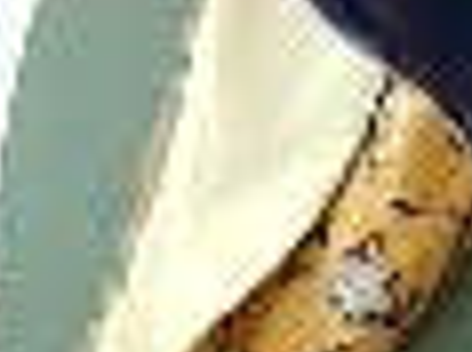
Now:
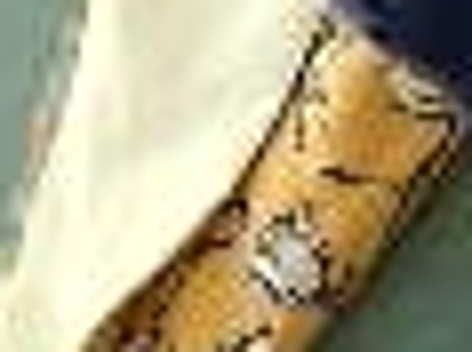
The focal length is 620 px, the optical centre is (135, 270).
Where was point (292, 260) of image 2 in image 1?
[364, 284]
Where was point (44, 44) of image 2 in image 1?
[152, 89]
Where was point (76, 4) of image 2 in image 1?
[181, 52]
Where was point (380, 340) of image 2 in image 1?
out of view
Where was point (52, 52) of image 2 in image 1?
[159, 96]
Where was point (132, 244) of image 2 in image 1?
[226, 271]
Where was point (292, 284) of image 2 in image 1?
[364, 306]
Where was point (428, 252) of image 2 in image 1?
out of view
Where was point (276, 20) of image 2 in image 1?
[351, 67]
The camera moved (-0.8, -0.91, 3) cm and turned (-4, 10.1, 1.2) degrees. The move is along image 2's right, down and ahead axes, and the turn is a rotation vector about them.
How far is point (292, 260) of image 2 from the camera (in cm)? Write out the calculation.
Same point in image 1: (364, 284)
Lens distortion: too large to triangulate
Depth by eye ≈ 21.6 cm
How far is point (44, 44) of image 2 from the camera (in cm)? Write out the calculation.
Same point in image 1: (152, 89)
Lens distortion: too large to triangulate
Depth by eye ≈ 36.4 cm
